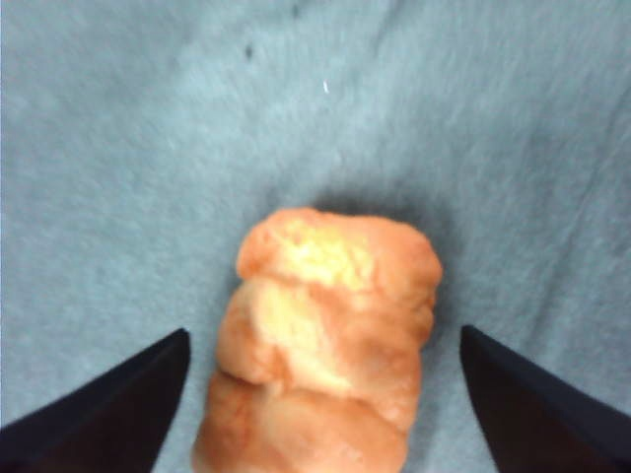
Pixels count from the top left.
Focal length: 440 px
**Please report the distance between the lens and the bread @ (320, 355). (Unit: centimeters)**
10.4 centimeters.

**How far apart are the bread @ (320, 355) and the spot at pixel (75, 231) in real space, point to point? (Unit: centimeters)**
10.7 centimeters.

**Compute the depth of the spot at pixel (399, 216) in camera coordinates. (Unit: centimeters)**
15.1 centimeters.

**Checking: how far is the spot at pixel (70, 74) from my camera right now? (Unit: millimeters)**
168 millimeters.

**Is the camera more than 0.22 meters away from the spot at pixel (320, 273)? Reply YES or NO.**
NO.

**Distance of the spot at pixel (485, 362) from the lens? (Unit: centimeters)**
10.3 centimeters.

